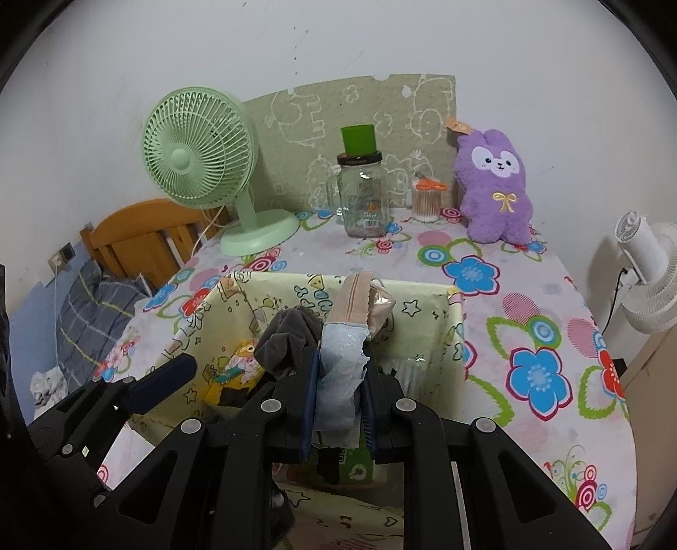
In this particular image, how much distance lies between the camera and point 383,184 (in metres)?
0.39

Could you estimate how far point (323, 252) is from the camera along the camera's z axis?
423 mm

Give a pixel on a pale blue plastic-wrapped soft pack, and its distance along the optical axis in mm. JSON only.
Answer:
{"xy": [340, 372], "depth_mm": 105}

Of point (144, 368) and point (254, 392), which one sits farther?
point (144, 368)

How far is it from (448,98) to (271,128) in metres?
0.36

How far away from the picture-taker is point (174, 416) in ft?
0.50

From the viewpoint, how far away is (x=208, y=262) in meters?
0.47

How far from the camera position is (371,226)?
0.41 meters

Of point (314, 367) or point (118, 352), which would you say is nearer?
point (314, 367)

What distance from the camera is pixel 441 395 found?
12.3 centimetres

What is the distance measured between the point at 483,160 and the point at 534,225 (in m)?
0.25

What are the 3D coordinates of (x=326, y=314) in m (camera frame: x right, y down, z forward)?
(-0.009, 0.020, 0.212)

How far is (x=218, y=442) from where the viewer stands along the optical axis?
0.06m

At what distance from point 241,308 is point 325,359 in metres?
0.14

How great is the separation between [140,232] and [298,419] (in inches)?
37.21

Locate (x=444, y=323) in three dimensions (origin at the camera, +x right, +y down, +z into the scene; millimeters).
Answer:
(73, 23, 165)

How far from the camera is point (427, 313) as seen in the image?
0.18 metres

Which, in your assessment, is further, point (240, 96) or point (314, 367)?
point (240, 96)
